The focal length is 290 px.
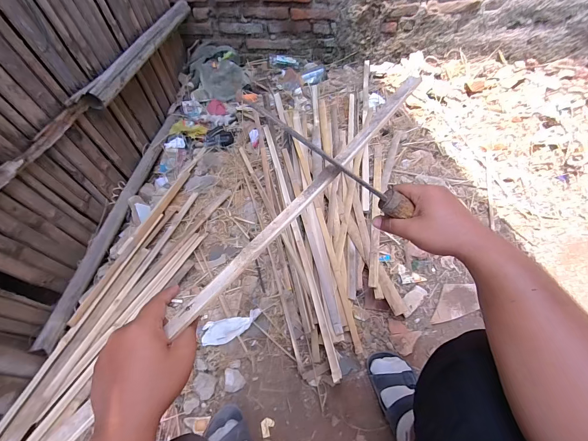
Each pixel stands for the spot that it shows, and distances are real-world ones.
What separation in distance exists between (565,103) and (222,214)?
1.371m

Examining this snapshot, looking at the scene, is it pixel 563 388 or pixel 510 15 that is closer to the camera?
pixel 563 388

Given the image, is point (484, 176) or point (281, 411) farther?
point (484, 176)

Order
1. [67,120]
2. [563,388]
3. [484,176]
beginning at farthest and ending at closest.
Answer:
[484,176]
[67,120]
[563,388]

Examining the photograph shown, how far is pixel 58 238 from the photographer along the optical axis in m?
0.782

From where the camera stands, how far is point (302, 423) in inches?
26.16

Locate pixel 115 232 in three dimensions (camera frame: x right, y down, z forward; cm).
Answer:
(-55.4, 3.7, 90.4)

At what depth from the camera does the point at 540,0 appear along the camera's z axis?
116.9 centimetres

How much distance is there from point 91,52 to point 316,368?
1.105 metres

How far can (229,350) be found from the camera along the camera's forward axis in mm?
742

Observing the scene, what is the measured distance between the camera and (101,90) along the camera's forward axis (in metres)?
0.846

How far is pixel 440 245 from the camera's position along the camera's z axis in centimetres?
33.5

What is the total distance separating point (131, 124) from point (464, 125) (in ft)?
4.036

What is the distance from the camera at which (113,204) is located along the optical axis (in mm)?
938

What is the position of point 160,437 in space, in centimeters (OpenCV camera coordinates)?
(-29.8, 48.4, 65.1)

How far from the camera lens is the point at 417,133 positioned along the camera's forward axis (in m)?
1.084

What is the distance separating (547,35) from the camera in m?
1.261

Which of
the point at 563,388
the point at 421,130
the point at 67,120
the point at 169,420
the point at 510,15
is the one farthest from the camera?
the point at 510,15

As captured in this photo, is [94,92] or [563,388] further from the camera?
[94,92]

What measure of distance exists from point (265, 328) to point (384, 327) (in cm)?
31.2

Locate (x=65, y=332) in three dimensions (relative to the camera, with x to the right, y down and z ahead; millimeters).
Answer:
(-563, 276, 718)

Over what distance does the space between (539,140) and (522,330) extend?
1027 mm

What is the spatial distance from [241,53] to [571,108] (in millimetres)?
1407
